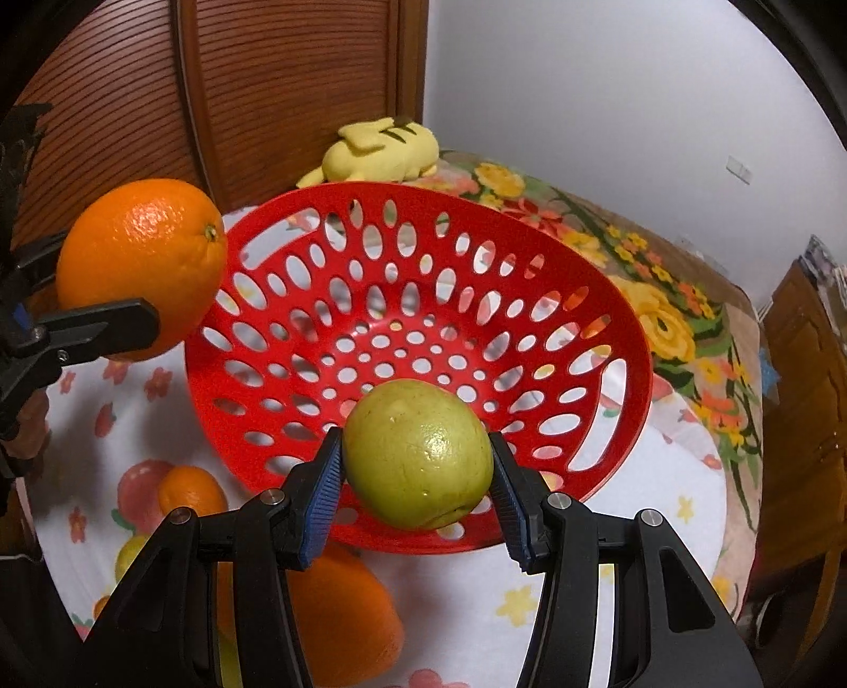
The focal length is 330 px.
Question: What's the minimum gripper opening that fits around the smooth yellow-green round fruit? (in cm) Tell me briefly.
Answer: About 4.4 centimeters, judging by the image.

Question: The smooth yellow-green round fruit and the yellow plush toy: which one is nearer to the camera? Tell me briefly.
Answer: That would be the smooth yellow-green round fruit.

Question: What's the distance from my viewpoint to the red perforated plastic basket? (in cm) Tell me briefly.
Answer: I'd estimate 25.9 centimeters.

